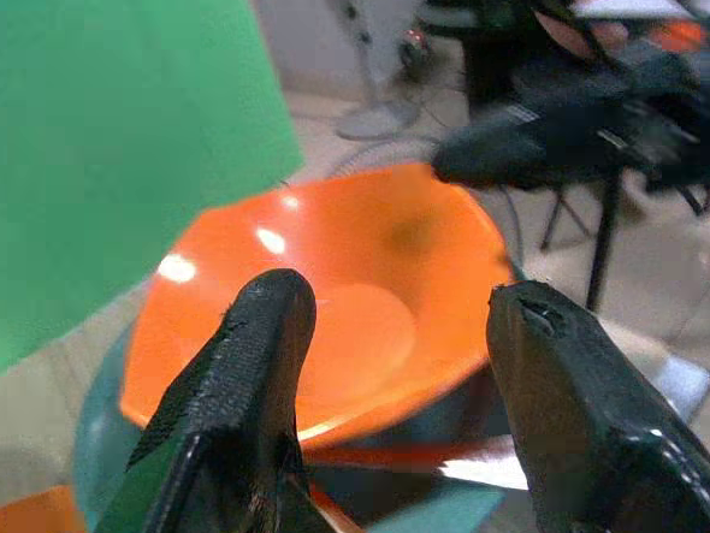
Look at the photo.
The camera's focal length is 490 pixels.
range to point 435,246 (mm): 278
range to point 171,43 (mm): 348
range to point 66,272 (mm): 358
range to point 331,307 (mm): 314
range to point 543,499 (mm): 74
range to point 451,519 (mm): 198
